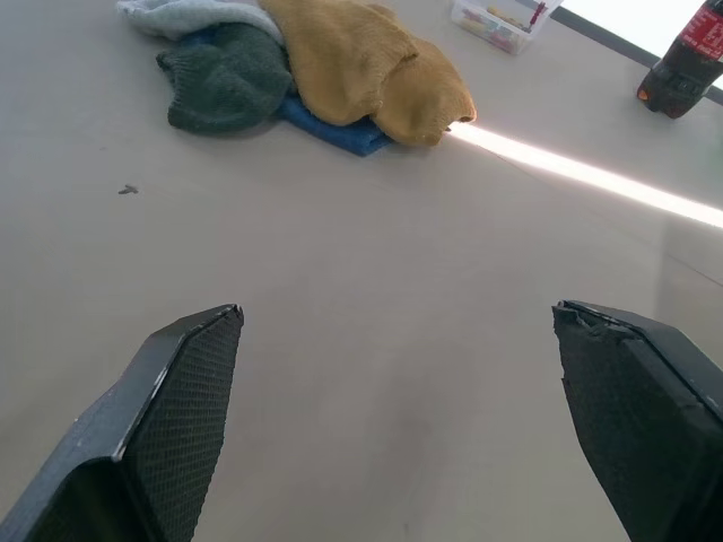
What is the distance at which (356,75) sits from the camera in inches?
11.80

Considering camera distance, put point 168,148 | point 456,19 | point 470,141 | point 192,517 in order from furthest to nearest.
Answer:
point 456,19
point 470,141
point 168,148
point 192,517

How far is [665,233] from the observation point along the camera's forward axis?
35.2 cm

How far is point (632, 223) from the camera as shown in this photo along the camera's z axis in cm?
34.7

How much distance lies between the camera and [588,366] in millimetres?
84

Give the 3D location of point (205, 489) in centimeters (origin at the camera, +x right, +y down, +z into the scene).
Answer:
(-2.6, 3.8, 7.8)

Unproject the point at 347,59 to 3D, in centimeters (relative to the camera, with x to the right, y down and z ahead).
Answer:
(-0.6, -14.8, 31.0)

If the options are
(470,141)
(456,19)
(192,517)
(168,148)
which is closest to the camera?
(192,517)

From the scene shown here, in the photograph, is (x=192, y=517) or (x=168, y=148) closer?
(x=192, y=517)

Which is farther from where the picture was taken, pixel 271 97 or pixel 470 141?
pixel 470 141

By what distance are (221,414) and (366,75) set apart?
265 mm

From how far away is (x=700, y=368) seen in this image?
0.212ft

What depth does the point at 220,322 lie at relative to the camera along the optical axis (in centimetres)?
9.0

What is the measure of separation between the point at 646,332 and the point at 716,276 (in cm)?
34.4

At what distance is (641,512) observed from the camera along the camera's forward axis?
67 mm

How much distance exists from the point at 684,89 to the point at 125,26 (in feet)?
1.836

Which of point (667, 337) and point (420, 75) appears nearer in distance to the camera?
point (667, 337)

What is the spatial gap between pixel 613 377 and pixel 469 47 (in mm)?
487

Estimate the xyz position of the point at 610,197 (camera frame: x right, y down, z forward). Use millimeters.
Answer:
(208, -60, 361)

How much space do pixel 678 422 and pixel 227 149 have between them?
0.259 metres

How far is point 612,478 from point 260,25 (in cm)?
32.9

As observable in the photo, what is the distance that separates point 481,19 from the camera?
0.496m

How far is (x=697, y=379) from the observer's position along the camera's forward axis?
63 millimetres
